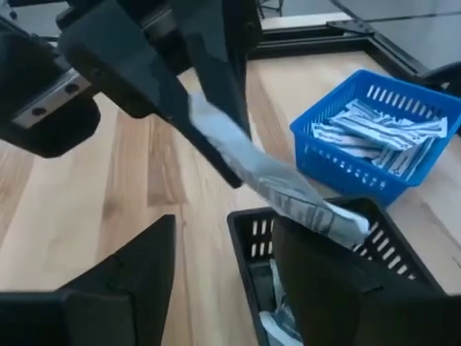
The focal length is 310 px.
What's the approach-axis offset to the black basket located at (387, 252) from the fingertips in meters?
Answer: Looks like 0.09 m.
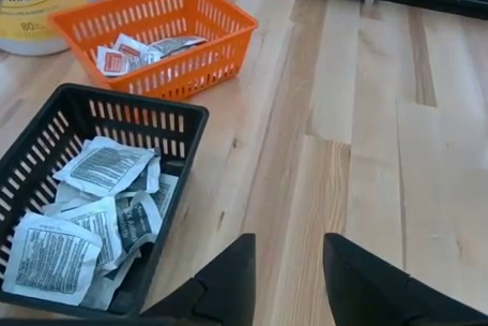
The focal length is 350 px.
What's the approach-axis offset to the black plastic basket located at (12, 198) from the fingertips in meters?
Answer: Looks like 0.11 m.
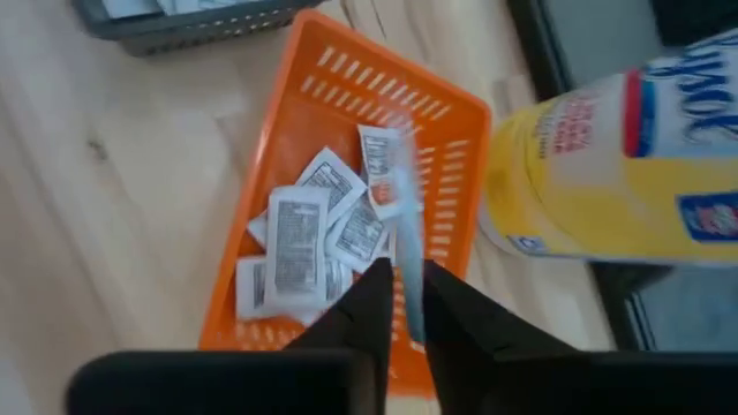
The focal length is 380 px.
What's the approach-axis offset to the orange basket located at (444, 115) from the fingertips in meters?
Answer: Looks like 0.10 m.
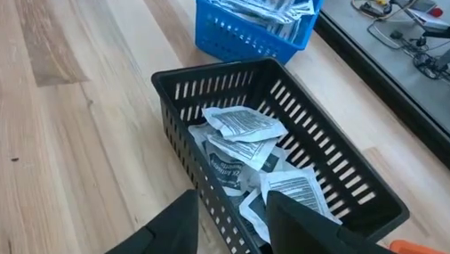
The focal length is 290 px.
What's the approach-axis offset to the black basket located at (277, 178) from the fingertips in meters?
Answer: Looks like 0.09 m.
